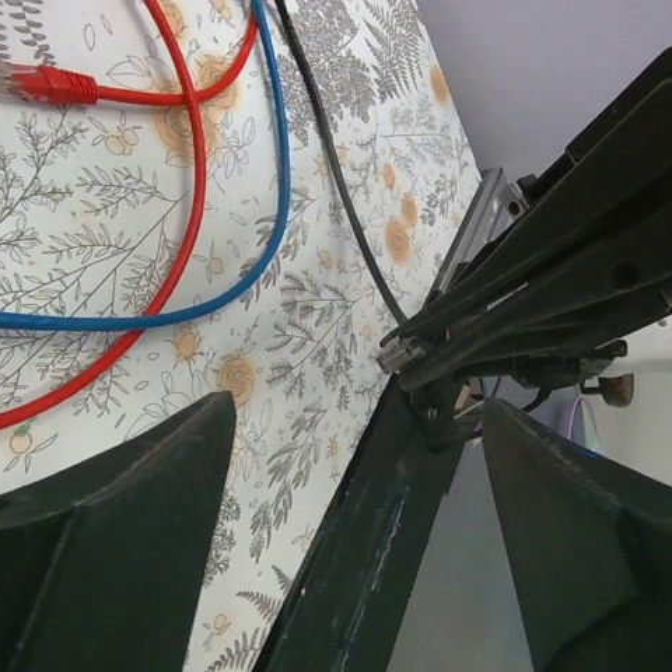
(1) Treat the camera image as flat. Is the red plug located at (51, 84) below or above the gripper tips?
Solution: above
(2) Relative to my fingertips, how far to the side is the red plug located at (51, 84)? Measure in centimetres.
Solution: left: 12.7 centimetres
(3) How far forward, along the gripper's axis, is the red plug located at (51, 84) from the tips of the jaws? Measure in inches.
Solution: around 5.5 inches
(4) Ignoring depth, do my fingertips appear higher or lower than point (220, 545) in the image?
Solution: higher
